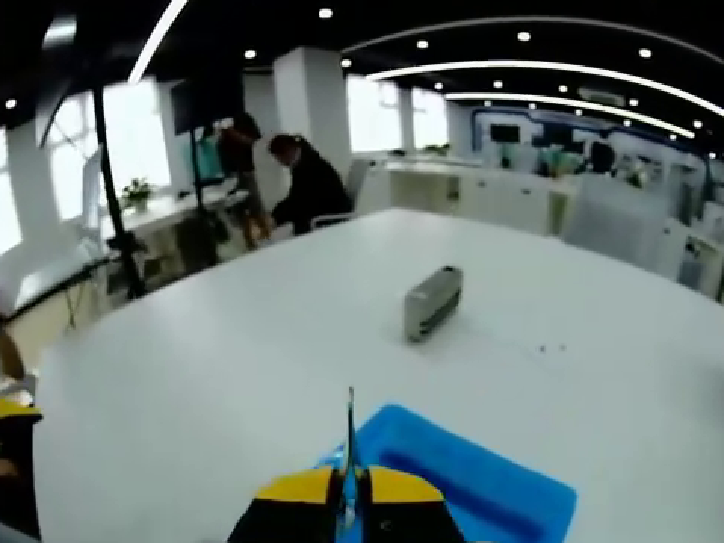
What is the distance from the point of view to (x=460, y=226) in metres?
0.939

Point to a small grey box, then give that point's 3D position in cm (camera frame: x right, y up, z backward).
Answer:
[434, 303], at (9.3, -3.9, -39.9)

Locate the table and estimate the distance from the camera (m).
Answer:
[239,362], 0.379 m

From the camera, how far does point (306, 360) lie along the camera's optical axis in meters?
0.380

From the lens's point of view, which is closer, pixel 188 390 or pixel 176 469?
pixel 176 469

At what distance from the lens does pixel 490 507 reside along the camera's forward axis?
18.4 centimetres

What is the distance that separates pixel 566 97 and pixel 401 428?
6071 mm

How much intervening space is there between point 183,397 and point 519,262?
0.685 meters

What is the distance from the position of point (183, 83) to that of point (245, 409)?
1777 millimetres

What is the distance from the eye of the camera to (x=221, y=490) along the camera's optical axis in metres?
0.207

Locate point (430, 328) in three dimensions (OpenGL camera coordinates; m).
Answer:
(0.089, -0.074, -0.406)

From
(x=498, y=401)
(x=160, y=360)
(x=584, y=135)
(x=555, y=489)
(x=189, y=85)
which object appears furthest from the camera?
(x=584, y=135)

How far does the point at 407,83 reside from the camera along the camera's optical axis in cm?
505.4

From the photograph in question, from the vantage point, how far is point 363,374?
0.354 metres

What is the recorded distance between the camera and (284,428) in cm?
27.9

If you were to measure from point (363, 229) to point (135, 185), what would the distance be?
2.543m

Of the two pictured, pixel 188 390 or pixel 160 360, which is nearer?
pixel 188 390

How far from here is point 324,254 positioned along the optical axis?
73.4cm

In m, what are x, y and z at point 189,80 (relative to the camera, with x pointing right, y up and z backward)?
(-0.889, 1.056, -1.308)

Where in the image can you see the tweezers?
(349, 446)
